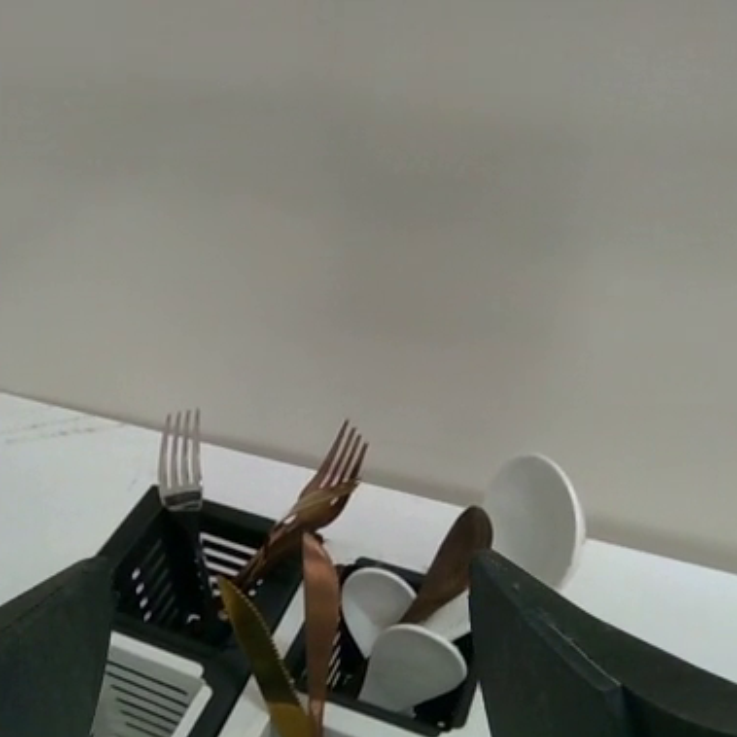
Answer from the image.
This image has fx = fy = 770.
to line up with the gripper, the white spoon located at 419,666 should go in the frame to the left.
The way the white spoon located at 419,666 must go, vertically in the frame, to land at the slim copper utensil located at 471,533 is up.
Best lateral move for the gripper to line up with the slim copper utensil located at 471,533: right.
